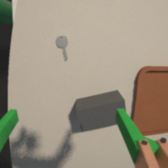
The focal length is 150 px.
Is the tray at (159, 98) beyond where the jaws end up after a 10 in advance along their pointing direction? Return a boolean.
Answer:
False
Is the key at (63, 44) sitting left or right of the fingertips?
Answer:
Left
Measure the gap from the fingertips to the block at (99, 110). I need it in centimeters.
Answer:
13 cm
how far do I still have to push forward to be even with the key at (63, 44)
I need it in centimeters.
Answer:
16 cm
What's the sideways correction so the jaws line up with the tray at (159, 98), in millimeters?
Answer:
Right by 199 mm
